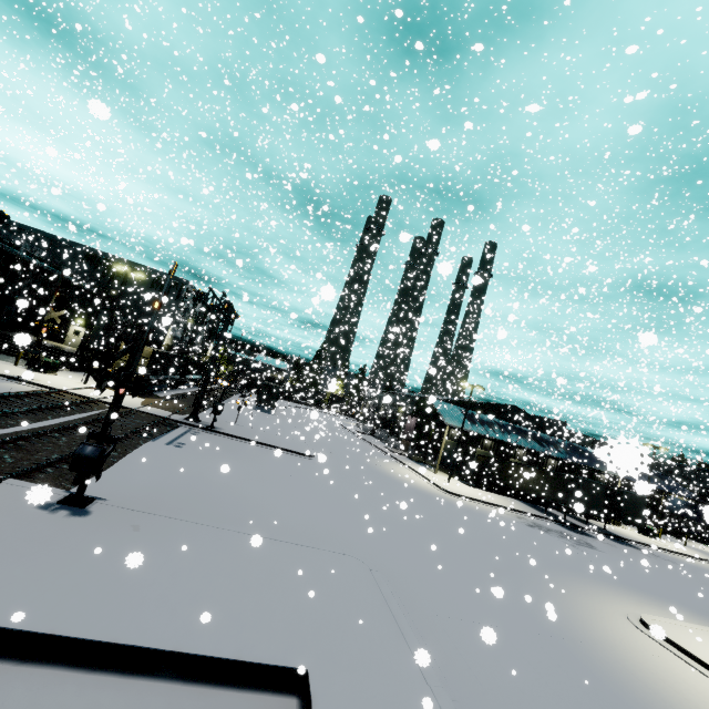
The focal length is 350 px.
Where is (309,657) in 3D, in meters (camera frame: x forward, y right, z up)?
(6.81, -0.86, -5.82)

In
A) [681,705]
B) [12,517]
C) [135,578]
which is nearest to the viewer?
[135,578]

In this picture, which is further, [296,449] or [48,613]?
[296,449]

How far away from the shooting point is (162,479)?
14203mm

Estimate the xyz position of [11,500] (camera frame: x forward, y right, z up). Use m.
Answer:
(9.06, -8.77, -3.72)

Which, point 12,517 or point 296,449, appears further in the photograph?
point 296,449

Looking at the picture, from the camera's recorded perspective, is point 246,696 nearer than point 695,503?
Yes

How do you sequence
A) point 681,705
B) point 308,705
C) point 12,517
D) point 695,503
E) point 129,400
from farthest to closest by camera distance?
point 695,503 → point 129,400 → point 681,705 → point 12,517 → point 308,705

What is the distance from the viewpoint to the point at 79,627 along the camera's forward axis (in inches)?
234

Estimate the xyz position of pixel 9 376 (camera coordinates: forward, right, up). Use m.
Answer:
(23.03, -22.42, -1.40)

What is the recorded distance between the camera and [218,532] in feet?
35.0

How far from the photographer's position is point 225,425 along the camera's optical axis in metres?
28.5

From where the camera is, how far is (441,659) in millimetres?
8344

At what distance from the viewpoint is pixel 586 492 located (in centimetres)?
3028

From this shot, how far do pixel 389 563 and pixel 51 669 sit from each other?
9715mm

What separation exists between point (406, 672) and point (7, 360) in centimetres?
3637

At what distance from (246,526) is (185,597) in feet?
15.9

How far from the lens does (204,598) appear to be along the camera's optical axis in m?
7.56

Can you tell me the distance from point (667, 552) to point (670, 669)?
31085 mm

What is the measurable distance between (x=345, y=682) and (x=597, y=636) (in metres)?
10.6

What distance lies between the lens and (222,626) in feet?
22.7

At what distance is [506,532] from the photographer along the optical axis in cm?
2267

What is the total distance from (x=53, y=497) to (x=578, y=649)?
627 inches
